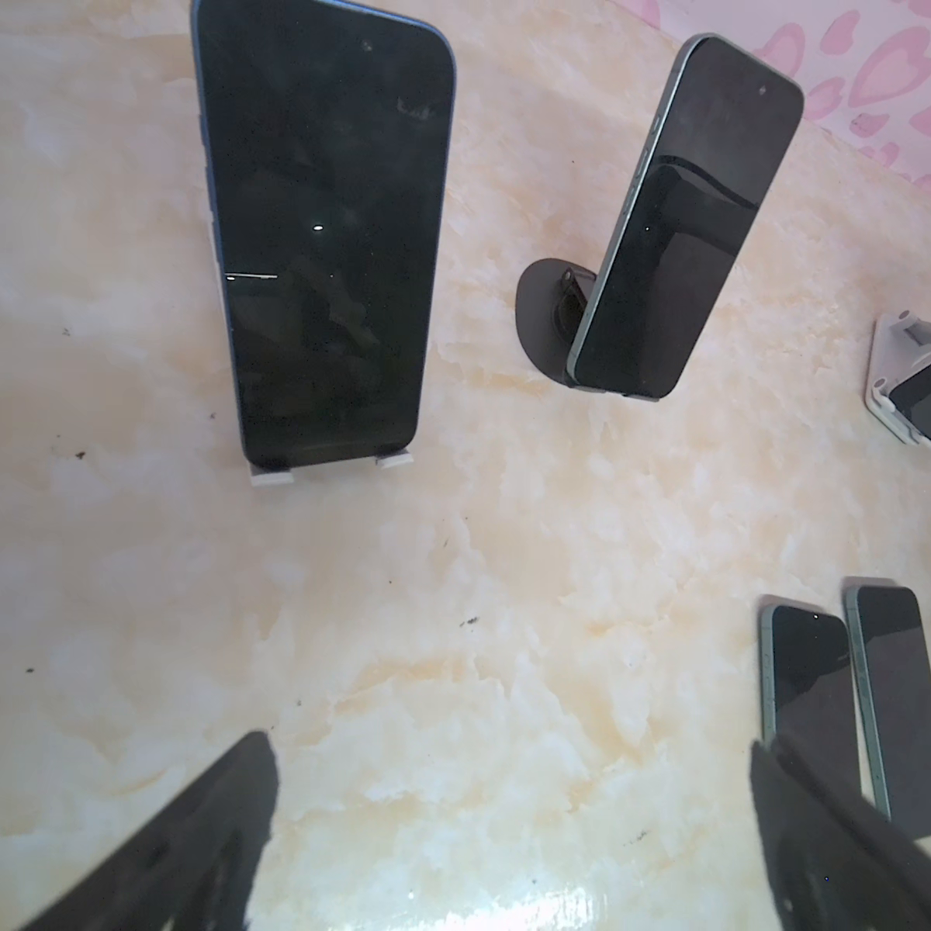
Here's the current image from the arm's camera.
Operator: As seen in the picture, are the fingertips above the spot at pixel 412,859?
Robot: yes
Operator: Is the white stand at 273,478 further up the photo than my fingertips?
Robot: yes
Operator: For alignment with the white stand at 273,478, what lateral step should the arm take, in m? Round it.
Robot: left by 0.09 meters
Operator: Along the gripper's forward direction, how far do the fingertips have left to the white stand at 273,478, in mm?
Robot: 124 millimeters
